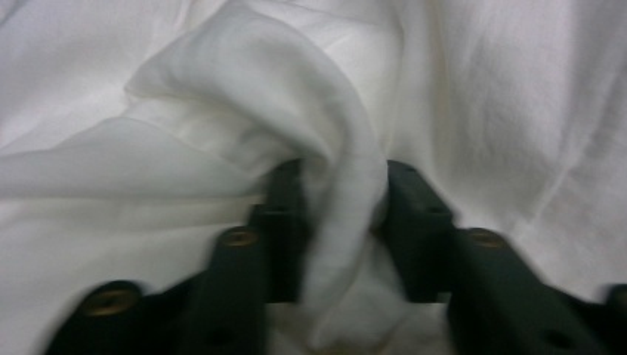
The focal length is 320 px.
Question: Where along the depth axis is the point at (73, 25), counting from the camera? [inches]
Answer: 6.1 in.

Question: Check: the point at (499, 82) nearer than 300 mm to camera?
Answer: Yep.

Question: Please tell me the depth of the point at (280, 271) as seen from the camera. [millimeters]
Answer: 81 mm.

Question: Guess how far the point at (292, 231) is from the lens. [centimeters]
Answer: 8.0 cm.

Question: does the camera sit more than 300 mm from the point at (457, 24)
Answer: Nope.

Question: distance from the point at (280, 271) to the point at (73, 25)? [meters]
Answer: 0.163 m.

